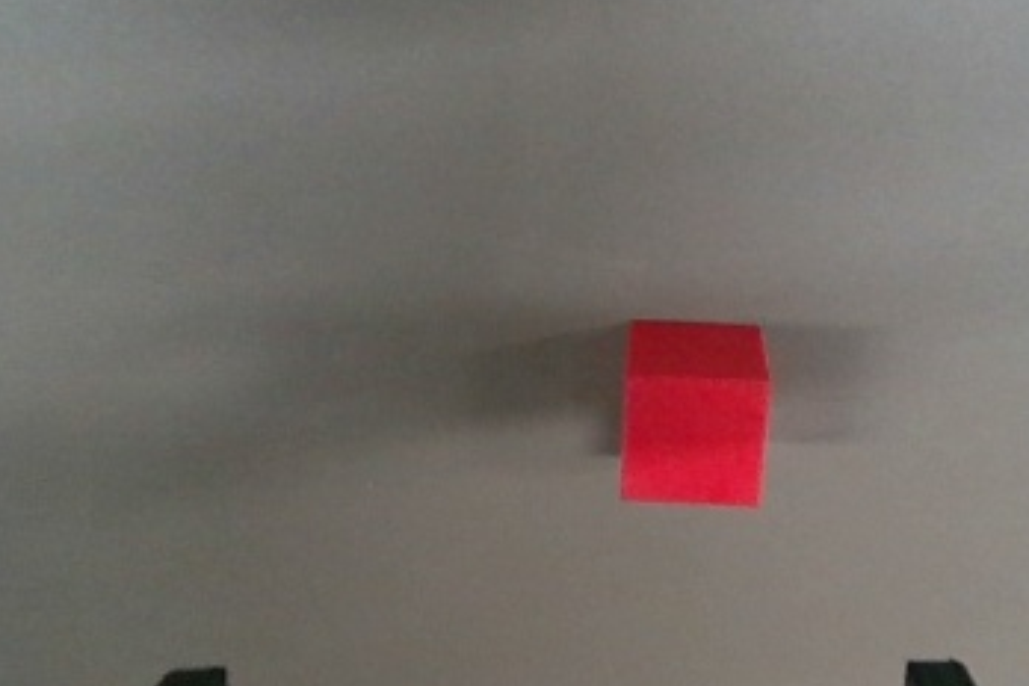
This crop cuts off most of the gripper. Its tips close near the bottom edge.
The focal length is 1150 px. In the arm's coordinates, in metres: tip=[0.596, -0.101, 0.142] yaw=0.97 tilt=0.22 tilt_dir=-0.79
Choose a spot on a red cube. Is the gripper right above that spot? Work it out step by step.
Red cube: pixel (693, 377)
Spot straight below the gripper: (621, 307)
Error right in the image ~ 0.018 m
Error up in the image ~ -0.006 m
Image right, in the arm's axes = (cos(yaw), sin(yaw)) = (cos(0.97), sin(0.97)) = (0.565, 0.825)
Image up, in the arm's axes = (-sin(yaw), cos(yaw)) = (-0.825, 0.565)
Move = error right * image right + error up * image up = 0.018 * (0.565, 0.825) + (-0.006) * (-0.825, 0.565) = (0.015, 0.011) m
Target = tip + move = (0.596, -0.101) + (0.015, 0.011) = (0.611, -0.090) m
Length of the move = sqrt(0.015**2 + 0.011**2) = 0.019 m
Lined up (within 0.02 m)? 0.019 < 0.02, so yes
